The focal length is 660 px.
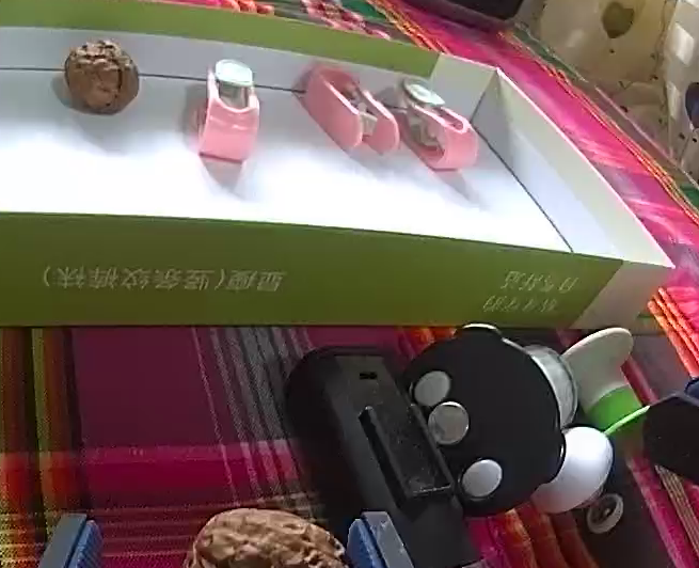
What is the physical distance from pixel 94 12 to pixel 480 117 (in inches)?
7.79

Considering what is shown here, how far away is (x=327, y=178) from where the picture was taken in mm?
248

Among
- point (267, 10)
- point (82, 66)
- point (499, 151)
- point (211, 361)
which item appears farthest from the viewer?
point (267, 10)

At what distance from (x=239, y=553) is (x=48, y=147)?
0.159m

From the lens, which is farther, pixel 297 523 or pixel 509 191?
pixel 509 191

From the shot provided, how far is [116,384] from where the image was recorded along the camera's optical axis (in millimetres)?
148

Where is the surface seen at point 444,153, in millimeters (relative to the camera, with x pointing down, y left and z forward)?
(-56, -42, 280)

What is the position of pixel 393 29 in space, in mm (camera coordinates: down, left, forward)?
(-176, -36, 434)

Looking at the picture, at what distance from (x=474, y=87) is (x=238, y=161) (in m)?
0.154

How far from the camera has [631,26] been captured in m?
0.754

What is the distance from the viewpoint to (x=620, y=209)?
10.13 inches

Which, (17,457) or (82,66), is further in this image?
(82,66)

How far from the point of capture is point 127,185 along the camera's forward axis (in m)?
0.203

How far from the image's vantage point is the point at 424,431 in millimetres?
146

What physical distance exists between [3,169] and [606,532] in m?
0.217

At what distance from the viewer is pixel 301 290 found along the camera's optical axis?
0.171 metres

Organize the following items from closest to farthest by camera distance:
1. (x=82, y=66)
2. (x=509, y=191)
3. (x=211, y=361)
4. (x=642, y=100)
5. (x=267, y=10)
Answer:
1. (x=211, y=361)
2. (x=82, y=66)
3. (x=509, y=191)
4. (x=267, y=10)
5. (x=642, y=100)

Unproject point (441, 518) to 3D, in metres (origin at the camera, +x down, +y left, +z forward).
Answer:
(0.049, -0.021, 0.132)

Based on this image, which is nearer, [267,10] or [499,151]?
[499,151]

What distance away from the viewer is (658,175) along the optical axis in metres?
0.439

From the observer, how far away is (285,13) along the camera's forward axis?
374 millimetres

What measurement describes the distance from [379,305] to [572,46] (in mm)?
730

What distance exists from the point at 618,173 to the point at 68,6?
0.330 meters
